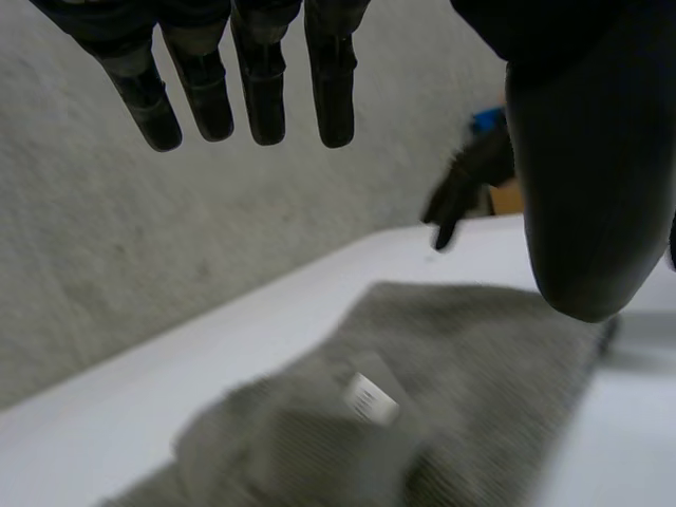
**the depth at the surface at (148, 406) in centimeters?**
43.1 centimeters

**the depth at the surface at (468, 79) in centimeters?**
132.3 centimeters

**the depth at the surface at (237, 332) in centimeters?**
58.6 centimeters

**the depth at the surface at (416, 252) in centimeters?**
76.7 centimeters

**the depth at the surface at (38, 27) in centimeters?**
57.0 centimeters

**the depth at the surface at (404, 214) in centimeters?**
108.6 centimeters

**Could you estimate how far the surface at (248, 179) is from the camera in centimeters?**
78.3 centimeters

